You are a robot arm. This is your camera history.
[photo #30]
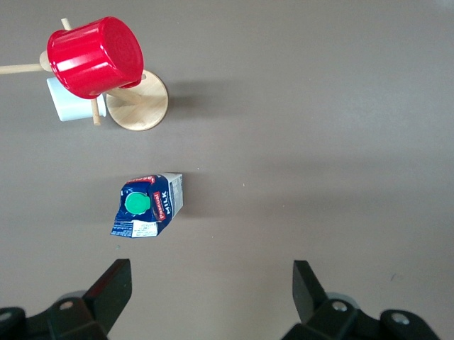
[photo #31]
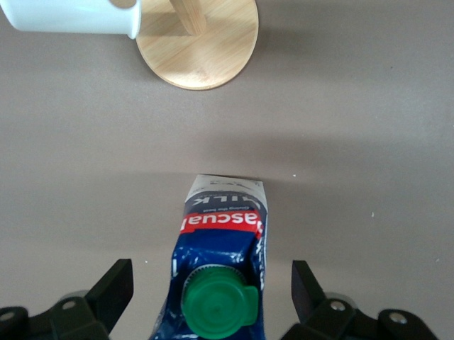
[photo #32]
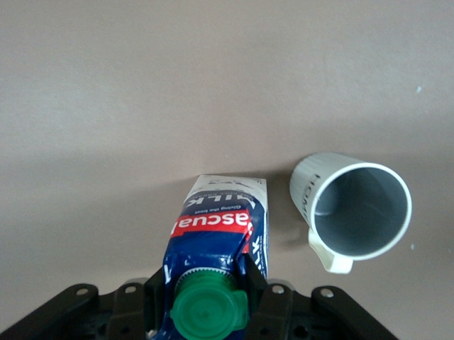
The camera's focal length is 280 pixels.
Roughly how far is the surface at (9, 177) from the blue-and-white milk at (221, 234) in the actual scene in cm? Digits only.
30.4
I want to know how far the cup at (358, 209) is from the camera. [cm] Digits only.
28.6
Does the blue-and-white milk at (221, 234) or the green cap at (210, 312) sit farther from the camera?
blue-and-white milk
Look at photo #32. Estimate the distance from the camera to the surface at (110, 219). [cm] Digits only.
32.4
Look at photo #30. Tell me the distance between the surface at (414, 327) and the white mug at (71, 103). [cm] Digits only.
46.8
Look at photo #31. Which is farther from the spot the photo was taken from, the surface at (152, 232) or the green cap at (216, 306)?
surface at (152, 232)
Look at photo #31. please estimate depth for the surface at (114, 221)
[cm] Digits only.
32.9
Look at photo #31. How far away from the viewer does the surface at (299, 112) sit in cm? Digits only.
29.8
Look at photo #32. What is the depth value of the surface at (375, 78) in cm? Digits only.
29.3
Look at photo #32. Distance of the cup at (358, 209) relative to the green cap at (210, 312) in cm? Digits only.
22.1
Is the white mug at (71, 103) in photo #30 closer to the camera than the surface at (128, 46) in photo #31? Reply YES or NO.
NO.
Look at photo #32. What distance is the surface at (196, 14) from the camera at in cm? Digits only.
28.0
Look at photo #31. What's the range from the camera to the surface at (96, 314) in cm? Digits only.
11.1
